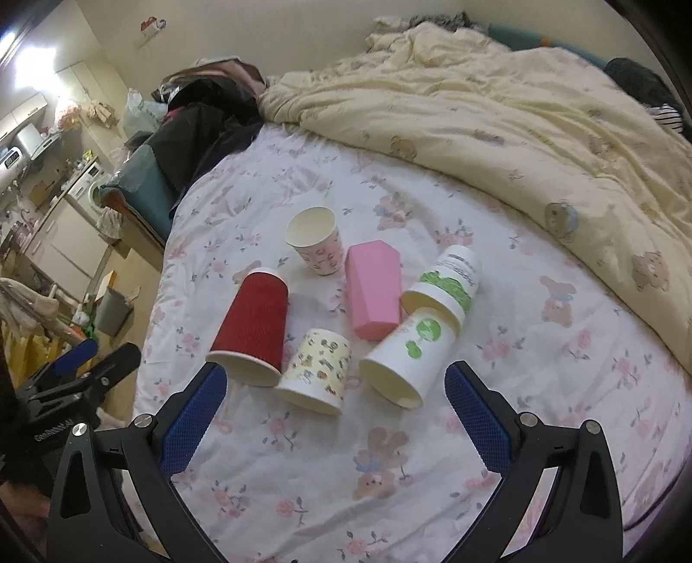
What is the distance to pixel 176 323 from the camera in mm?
377

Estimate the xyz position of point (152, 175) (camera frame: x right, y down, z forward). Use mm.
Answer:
(-445, -274, 496)

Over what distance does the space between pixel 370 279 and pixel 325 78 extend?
3.321 ft

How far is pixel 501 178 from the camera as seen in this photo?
0.287 m

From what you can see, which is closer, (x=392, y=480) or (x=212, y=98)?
(x=392, y=480)

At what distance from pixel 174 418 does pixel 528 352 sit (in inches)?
11.65

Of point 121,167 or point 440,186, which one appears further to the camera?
point 121,167

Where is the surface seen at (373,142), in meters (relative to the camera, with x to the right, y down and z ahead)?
(0.073, -0.274, 0.447)

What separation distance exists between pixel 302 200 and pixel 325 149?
17.7 centimetres

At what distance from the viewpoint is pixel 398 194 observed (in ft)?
1.303

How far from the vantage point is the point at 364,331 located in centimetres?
26.4

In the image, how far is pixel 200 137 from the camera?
71.2cm

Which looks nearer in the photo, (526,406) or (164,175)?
(526,406)

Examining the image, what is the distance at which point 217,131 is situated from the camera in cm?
82.1

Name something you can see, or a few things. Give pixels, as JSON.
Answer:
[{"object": "white floral-print quilt", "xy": [569, 383]}]

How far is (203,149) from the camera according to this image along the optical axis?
747 millimetres

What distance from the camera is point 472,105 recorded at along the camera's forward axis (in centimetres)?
37.7

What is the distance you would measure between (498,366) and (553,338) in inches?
2.93
